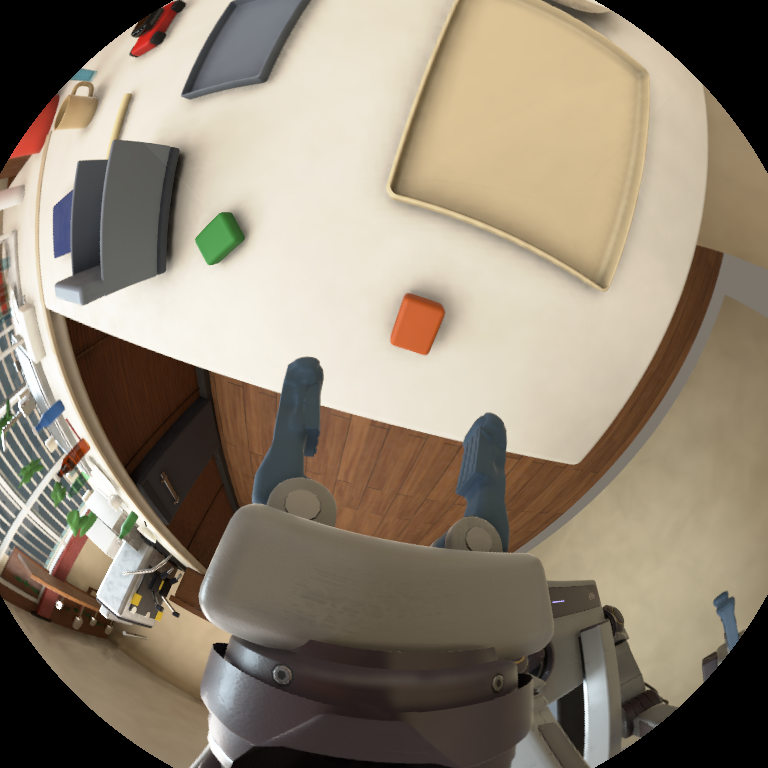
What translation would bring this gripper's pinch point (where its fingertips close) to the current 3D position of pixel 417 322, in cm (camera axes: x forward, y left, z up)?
(10.9, -2.3, 6.5)

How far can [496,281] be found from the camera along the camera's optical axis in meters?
0.227

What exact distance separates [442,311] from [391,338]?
0.054 meters

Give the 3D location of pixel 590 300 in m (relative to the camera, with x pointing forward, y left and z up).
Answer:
(0.219, -0.228, 0.092)

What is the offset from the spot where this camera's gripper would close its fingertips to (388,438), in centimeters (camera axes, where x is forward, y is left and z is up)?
(149.0, -2.1, -32.8)

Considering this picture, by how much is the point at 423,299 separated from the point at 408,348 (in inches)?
1.90

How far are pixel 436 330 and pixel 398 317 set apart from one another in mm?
37

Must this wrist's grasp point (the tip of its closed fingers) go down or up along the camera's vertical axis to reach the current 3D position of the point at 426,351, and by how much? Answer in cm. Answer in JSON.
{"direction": "up", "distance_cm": 4.0}

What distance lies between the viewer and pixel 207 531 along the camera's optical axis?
5.934ft

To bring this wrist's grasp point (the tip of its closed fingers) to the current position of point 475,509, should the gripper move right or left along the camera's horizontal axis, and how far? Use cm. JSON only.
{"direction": "right", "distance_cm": 2.4}

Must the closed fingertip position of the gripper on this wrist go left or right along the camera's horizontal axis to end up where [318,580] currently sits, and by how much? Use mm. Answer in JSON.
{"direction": "left", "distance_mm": 18}

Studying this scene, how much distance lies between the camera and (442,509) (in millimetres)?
2003

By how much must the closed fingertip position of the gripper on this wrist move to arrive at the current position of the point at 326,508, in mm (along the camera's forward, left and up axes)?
(-62, 22, -22)

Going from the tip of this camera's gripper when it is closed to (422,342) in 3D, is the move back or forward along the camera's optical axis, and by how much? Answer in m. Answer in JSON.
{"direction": "forward", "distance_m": 0.119}

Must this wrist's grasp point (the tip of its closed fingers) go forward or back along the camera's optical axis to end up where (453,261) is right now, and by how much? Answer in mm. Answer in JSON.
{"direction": "forward", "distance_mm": 100}

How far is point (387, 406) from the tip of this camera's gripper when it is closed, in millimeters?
194

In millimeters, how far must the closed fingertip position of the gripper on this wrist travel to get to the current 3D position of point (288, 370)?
52

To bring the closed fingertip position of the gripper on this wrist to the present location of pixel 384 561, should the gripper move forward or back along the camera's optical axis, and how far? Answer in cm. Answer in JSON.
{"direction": "back", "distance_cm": 8.2}

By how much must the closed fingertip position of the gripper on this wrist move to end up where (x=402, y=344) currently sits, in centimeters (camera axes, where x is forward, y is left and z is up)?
(12.2, -1.0, 4.6)

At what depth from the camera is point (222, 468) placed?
194.5 centimetres
